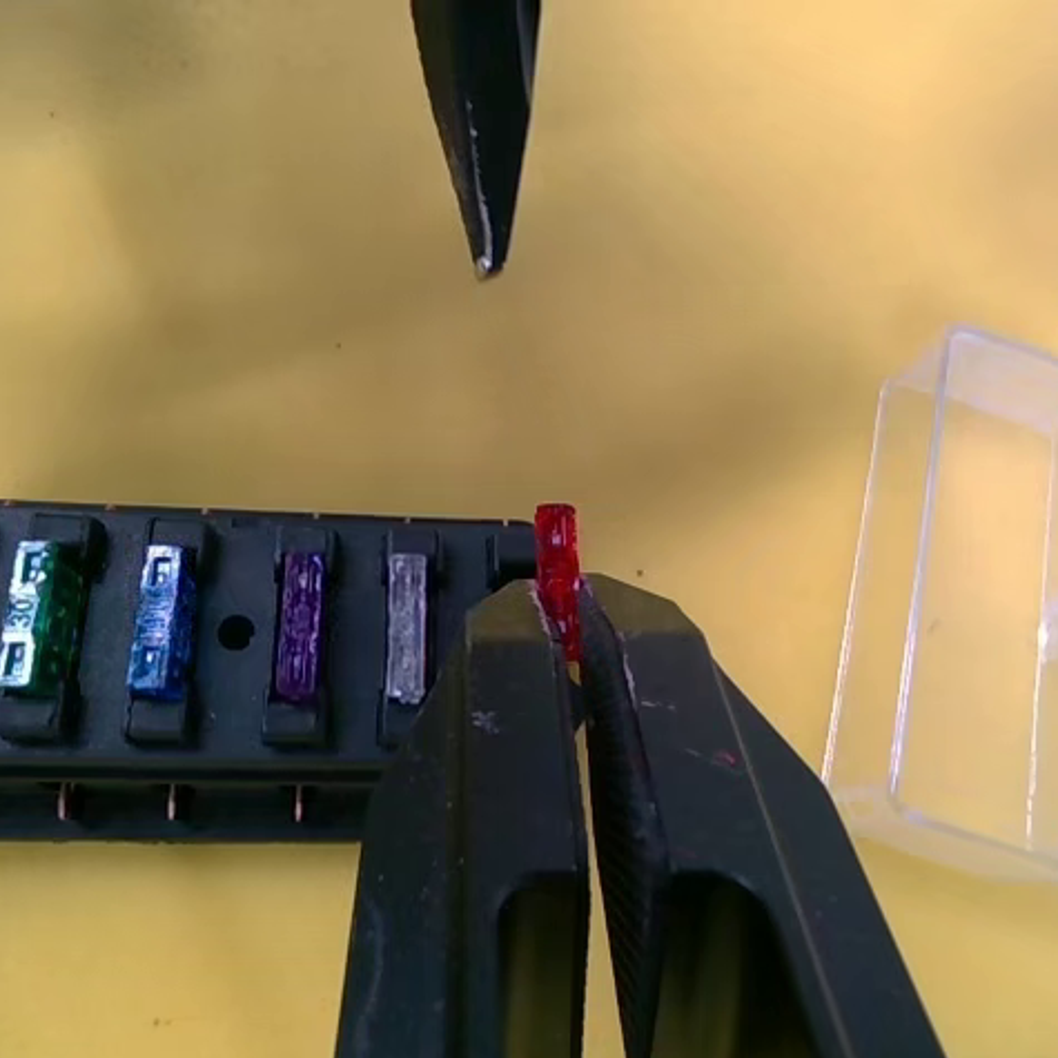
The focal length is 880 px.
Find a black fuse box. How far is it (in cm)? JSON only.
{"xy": [230, 762], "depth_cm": 11.3}
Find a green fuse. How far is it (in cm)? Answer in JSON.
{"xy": [38, 647], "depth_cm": 10.9}
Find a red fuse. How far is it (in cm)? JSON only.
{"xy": [557, 546], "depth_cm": 10.7}
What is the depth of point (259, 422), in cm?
15.7
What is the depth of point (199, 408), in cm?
15.6
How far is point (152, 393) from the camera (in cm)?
15.6
